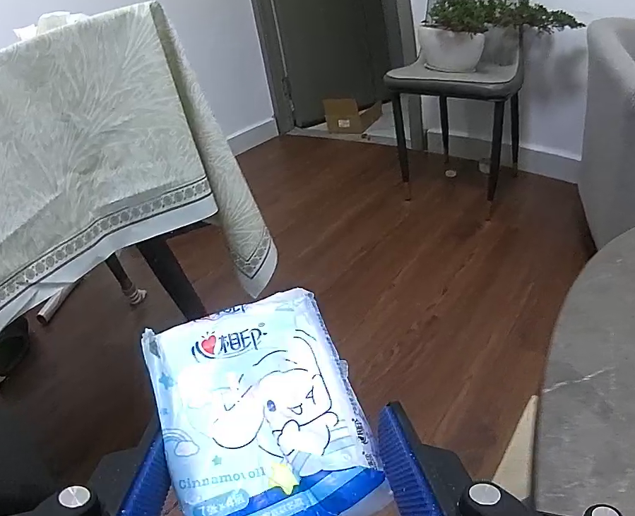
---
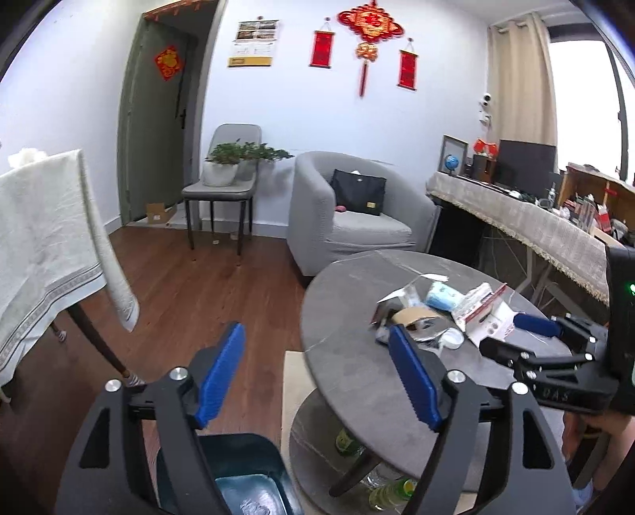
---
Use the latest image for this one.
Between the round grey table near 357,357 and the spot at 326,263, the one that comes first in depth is the round grey table near 357,357.
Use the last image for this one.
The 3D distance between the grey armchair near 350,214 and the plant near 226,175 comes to 0.744 m.
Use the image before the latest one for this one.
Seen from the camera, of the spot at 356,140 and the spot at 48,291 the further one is the spot at 356,140.
